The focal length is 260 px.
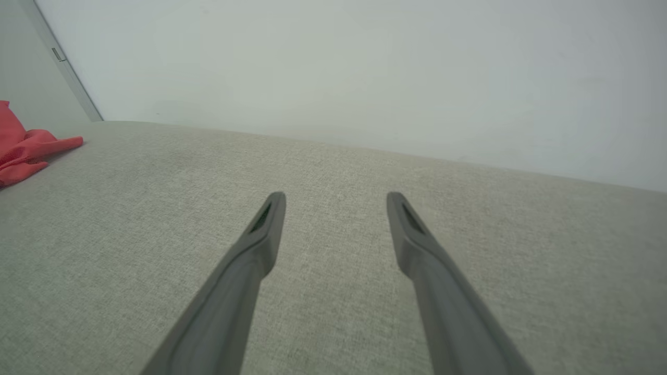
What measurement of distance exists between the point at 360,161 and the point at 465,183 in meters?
0.12

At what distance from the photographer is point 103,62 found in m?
0.64

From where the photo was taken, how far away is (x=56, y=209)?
248 millimetres

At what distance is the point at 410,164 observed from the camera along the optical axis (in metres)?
0.30

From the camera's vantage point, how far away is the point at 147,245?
0.20 metres

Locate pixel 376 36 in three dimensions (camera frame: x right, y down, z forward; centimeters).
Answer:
(7.2, -23.8, 40.6)

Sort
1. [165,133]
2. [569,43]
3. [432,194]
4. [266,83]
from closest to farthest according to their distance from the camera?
[432,194], [569,43], [165,133], [266,83]

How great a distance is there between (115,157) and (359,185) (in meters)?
0.33

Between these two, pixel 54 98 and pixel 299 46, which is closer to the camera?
pixel 299 46

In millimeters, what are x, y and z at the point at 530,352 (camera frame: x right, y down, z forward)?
(109, 92, 132)

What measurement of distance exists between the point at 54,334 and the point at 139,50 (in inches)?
25.92

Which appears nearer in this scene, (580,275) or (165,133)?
(580,275)

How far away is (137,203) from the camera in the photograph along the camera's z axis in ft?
0.81

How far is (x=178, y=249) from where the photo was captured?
199 millimetres

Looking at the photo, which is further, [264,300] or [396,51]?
[396,51]

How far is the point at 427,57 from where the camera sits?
15.71 inches

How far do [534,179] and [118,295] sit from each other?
0.40 m

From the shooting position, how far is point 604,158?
0.39m

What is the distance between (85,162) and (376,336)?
41.9 cm

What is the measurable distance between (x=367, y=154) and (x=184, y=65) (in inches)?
19.61

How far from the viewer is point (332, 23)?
41.6 centimetres

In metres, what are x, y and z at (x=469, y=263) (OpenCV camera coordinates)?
(0.098, 0.057, 0.178)

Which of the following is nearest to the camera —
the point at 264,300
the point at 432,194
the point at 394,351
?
the point at 394,351
